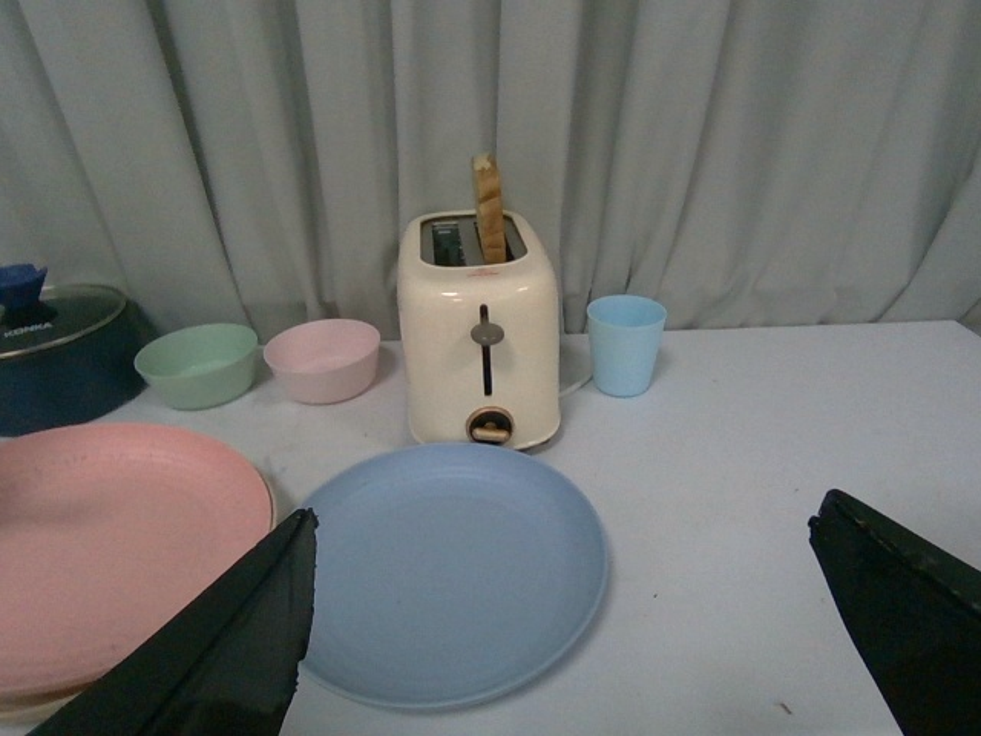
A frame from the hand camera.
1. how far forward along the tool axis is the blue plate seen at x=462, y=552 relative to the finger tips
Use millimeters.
240 mm
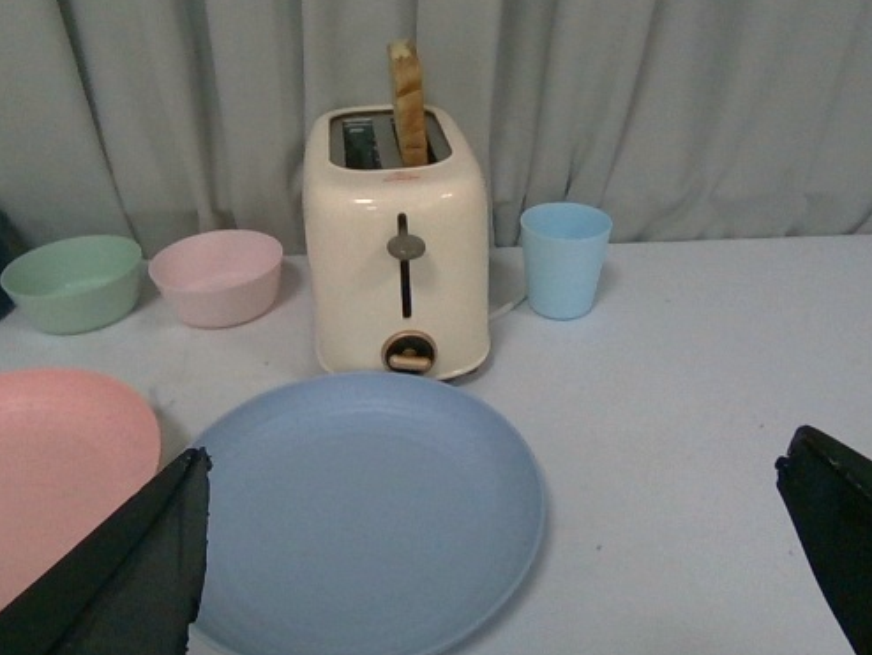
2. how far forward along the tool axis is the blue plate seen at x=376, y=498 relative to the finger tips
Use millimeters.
242 mm
